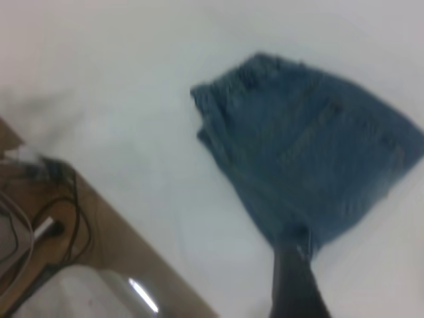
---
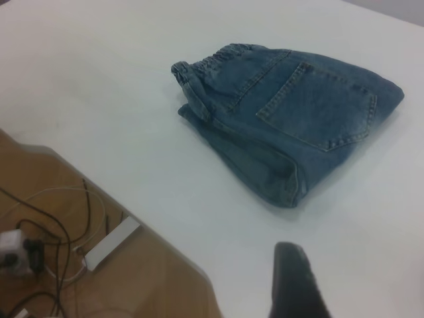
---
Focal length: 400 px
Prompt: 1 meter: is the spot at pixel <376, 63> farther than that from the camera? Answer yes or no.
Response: No

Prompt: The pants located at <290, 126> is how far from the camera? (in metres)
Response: Looks like 0.439 meters.

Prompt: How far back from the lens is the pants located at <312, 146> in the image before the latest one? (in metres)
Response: It's about 0.533 meters away.

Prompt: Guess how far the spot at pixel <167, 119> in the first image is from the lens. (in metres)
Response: I'd estimate 0.599 meters.

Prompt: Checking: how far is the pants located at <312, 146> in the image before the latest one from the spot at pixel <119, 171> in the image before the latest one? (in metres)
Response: ~0.272 meters

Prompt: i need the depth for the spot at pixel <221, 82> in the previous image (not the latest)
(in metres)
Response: 0.588 meters, roughly.

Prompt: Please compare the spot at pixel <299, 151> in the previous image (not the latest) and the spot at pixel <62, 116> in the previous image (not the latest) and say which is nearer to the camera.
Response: The spot at pixel <299, 151> in the previous image (not the latest) is closer to the camera.

